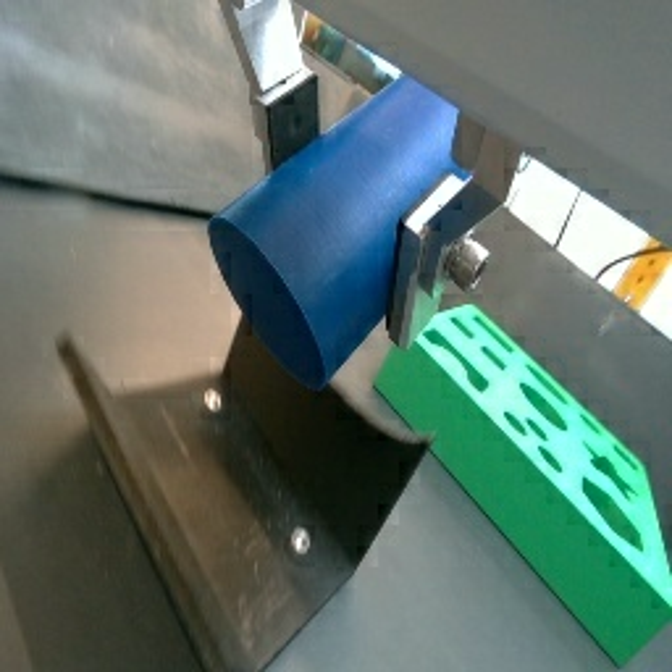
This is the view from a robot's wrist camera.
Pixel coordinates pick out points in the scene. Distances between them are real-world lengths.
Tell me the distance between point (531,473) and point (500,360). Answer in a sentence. It's about 14.6 centimeters.
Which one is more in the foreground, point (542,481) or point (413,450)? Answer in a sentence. Point (413,450) sits closer.
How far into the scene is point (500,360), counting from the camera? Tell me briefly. Close to 42.8 centimeters.
